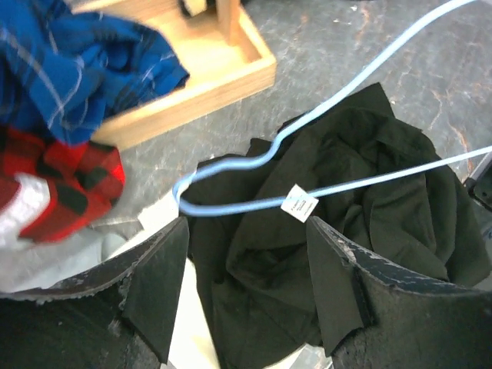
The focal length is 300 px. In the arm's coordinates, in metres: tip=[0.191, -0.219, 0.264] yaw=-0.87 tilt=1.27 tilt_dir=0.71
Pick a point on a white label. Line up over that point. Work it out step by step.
White label: pixel (300, 204)
Where the gripper would land: (249, 267)
Offset right in the image ≈ 0.058 m
Offset up in the image ≈ 0.067 m
Image right, in the arm's axes = (cos(yaw), sin(yaw)) = (cos(-0.87), sin(-0.87)) = (0.645, -0.764)
Image up, in the arm's axes = (-sin(yaw), cos(yaw)) = (0.764, 0.645)
Move = offset right · image right + offset up · image up = 0.058 · (0.645, -0.764) + 0.067 · (0.764, 0.645) = (0.089, -0.001) m
Target = tip + move = (0.191, -0.219) + (0.089, -0.001) = (0.280, -0.220) m
Length of the move = √(0.089² + (-0.001)²) = 0.089 m
Lined up to begin with (within 0.02 m)? 0.089 ≥ 0.02, so no
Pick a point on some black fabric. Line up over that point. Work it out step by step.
Black fabric: pixel (416, 219)
Where the gripper would land: (249, 267)
Offset right in the image ≈ 0.191 m
Offset up in the image ≈ 0.052 m
Image right, in the arm's axes = (cos(yaw), sin(yaw)) = (cos(-0.87), sin(-0.87)) = (0.645, -0.764)
Image up, in the arm's axes = (-sin(yaw), cos(yaw)) = (0.764, 0.645)
Move = offset right · image right + offset up · image up = 0.191 · (0.645, -0.764) + 0.052 · (0.764, 0.645) = (0.163, -0.112) m
Target = tip + move = (0.191, -0.219) + (0.163, -0.112) = (0.354, -0.331) m
Length of the move = √(0.163² + (-0.112)²) = 0.198 m
Lined up to begin with (within 0.02 m)? 0.198 ≥ 0.02, so no
